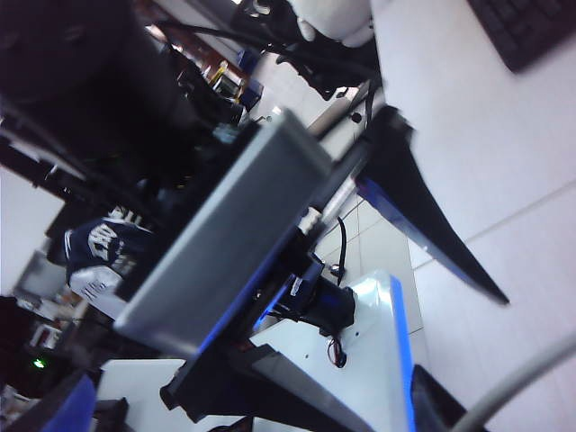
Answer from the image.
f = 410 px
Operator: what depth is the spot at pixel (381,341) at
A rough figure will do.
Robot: It's about 468 mm away.
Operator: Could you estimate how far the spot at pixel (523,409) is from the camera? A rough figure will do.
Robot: The depth is 316 mm.
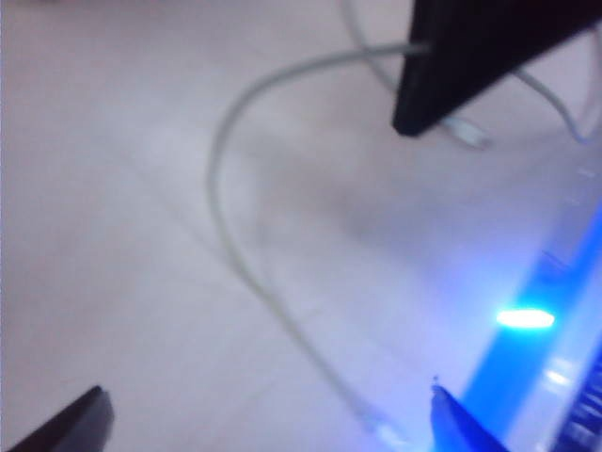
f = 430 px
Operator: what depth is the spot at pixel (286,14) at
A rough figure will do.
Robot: It's about 264 mm away.
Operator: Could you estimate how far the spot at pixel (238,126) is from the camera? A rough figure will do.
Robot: The depth is 252 mm.
